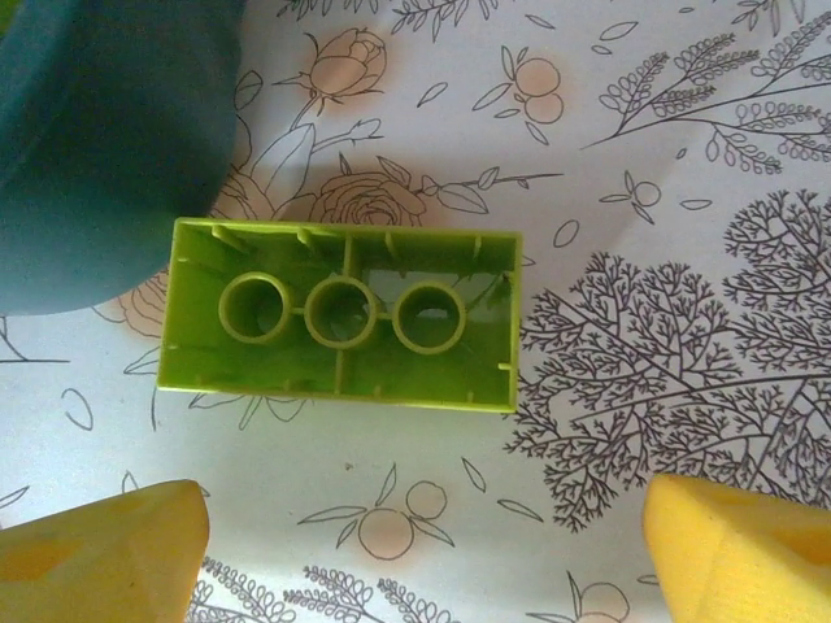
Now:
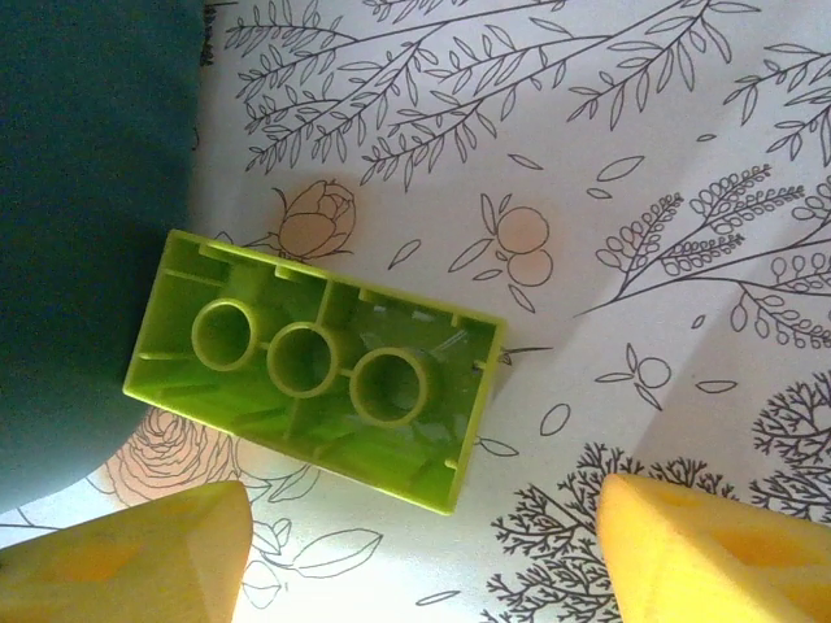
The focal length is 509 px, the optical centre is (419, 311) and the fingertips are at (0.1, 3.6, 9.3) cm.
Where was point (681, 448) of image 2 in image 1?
[669, 254]
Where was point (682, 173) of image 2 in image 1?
[668, 37]
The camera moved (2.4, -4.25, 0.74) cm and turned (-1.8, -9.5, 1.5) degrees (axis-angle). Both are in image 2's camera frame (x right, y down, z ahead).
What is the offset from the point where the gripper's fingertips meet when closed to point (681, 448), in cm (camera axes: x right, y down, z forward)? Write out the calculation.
In image 1: (669, 254)
Lens distortion: small
With the camera's turn undone = (669, 254) rotated by (1.8, 9.5, -1.5) degrees = (784, 222)
Disparity in y = 222 - 448 = -226 px
Pixels from centre = 222 - 311 = -89 px
Depth = (focal length * move down - pixels from centre * move ahead) / disparity = (509 * (-4.25) - (-89) * 0.74) / (-226) = (-2163.25 - (-65.86)) / (-226) = -2097.39 / (-226) = 9.3 cm
Right of the camera = (x - centre x) * depth / focal length = (681 - 419) * 9.3 / 509 = 4.8 cm
Down from the camera = (y - centre y) * depth / focal length = (448 - 311) * 9.3 / 509 = 2.5 cm
From the fingertips = (right, down, depth) - fingertips = (4.8, 2.5, 9.3) - (0.1, 3.6, 9.3) = (4.7, -1.1, 0.0) cm
If I closed now, would that point be between the fingertips? maybe
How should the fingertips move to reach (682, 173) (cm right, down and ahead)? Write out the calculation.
In image 1: (668, 37)
Lens distortion: small
With the camera's turn undone = (668, 37) rotated by (1.8, 9.5, -1.5) degrees = (780, -23)
Disparity in y = -23 - 173 = -196 px
Pixels from centre = -23 - 311 = -334 px
Depth = (focal length * move down - pixels from centre * move ahead) / disparity = (509 * (-4.25) - (-334) * 0.74) / (-196) = (-2163.25 - (-247.16)) / (-196) = -1916.09 / (-196) = 9.8 cm
Right of the camera = (x - centre x) * depth / focal length = (682 - 419) * 9.8 / 509 = 5.1 cm
Down from the camera = (y - centre y) * depth / focal length = (173 - 311) * 9.8 / 509 = -2.7 cm
From the fingertips = (right, down, depth) - fingertips = (5.1, -2.7, 9.8) - (0.1, 3.6, 9.3) = (5.0, -6.3, 0.5) cm
If I closed now, would that point be between the fingertips? no
